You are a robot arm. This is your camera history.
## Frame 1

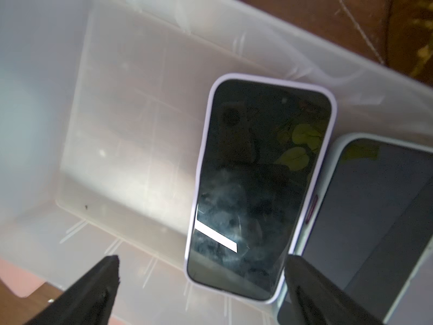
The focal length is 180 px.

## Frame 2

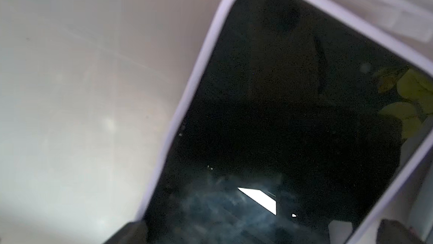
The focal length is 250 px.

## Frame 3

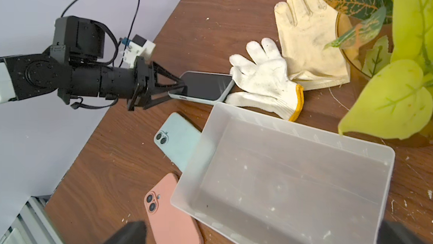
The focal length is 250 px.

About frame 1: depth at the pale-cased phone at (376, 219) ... 0.121 m
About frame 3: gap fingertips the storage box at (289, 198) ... 0.306 m
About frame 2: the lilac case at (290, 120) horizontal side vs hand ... Right
